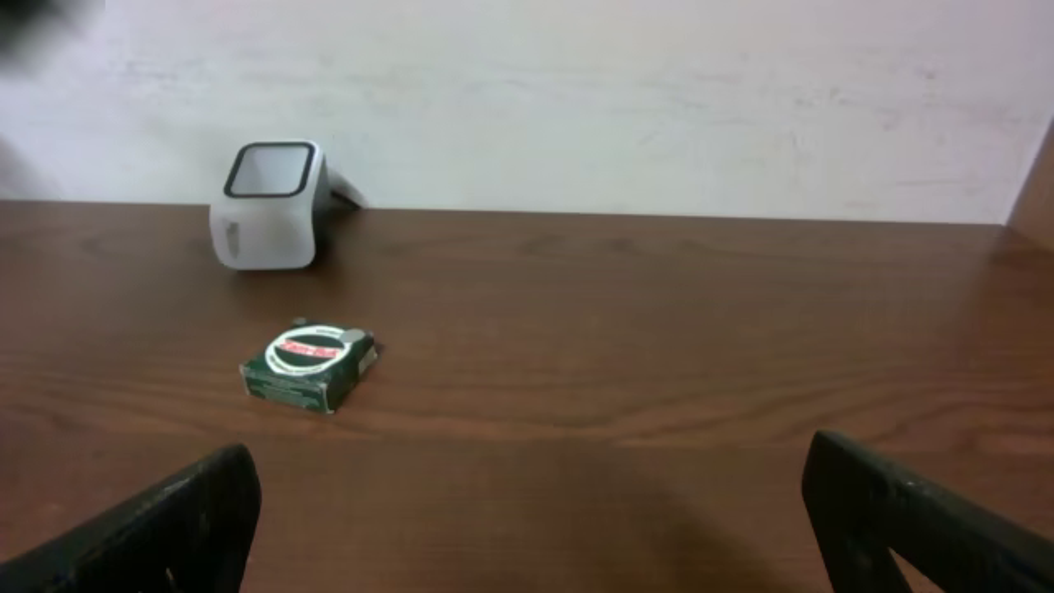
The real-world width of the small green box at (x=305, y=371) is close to 7 cm.
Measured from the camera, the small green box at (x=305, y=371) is 33 cm away.
